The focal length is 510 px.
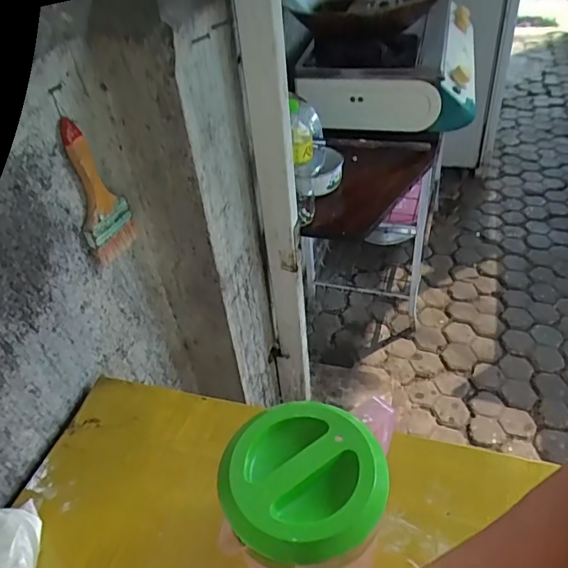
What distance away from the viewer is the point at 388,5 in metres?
1.000

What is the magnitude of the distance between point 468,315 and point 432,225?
0.506m

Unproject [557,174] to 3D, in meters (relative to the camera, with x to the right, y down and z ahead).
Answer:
(1.245, -0.499, 2.314)

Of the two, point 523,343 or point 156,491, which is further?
point 523,343

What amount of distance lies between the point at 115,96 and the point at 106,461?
1.509 ft

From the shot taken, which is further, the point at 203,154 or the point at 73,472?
the point at 203,154

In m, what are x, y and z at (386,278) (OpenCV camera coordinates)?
(0.374, -0.022, 1.849)

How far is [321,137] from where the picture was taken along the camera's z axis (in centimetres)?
108.6

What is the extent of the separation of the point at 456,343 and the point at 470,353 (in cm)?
5.6

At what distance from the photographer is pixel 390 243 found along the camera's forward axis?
1866 millimetres

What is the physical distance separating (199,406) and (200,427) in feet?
0.098

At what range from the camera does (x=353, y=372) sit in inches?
59.92

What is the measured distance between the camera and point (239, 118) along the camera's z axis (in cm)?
82.0

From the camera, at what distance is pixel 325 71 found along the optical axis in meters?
1.192

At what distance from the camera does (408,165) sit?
114.1cm

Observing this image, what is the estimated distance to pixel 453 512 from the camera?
522 mm

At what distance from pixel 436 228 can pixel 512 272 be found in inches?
14.95

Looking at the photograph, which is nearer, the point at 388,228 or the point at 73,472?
the point at 73,472

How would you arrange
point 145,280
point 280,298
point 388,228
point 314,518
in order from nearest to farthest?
1. point 314,518
2. point 145,280
3. point 280,298
4. point 388,228

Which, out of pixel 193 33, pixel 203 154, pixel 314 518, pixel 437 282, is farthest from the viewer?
pixel 437 282

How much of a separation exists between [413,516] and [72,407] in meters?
0.459

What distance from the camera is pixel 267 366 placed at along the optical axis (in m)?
1.180

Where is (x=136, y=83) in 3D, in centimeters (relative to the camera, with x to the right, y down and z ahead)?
(-18.5, -25.1, 63.4)
